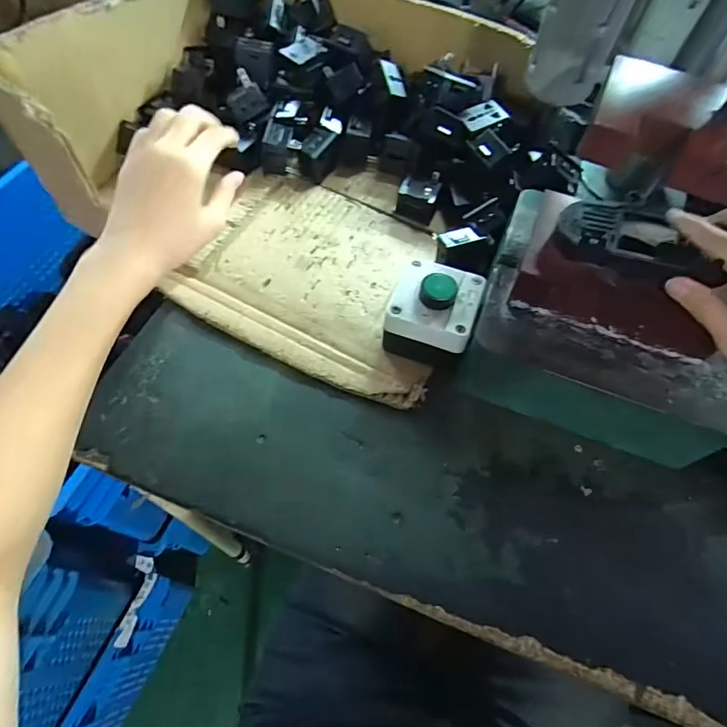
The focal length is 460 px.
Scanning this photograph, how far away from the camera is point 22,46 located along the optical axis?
1.177 ft

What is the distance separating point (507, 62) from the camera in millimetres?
462

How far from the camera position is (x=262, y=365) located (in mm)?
379

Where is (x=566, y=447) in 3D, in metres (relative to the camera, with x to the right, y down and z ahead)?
(0.163, 0.067, 0.365)

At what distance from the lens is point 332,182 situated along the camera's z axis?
0.487 metres

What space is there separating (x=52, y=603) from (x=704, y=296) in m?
0.643

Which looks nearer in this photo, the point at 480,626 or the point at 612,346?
the point at 480,626

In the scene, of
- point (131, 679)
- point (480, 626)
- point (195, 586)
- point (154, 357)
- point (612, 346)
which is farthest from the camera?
point (195, 586)

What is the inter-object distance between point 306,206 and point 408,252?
0.383 ft

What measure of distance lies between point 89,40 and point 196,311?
0.837 ft

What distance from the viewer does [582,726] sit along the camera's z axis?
0.391 m

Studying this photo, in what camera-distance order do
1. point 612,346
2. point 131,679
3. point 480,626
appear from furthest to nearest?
point 131,679, point 612,346, point 480,626

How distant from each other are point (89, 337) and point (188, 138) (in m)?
0.152

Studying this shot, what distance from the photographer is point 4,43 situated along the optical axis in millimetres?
347

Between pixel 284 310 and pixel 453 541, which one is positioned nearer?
pixel 453 541

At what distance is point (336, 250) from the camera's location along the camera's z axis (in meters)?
0.443

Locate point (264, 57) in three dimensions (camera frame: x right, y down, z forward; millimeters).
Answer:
(-101, -313, 467)

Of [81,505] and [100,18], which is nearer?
[100,18]

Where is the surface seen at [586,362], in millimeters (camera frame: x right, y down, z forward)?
(161, -1, 330)

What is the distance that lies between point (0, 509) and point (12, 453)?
0.100 ft

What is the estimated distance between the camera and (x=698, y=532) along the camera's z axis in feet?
1.125

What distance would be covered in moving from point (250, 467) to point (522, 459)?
0.210 metres

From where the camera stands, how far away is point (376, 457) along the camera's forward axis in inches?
13.81
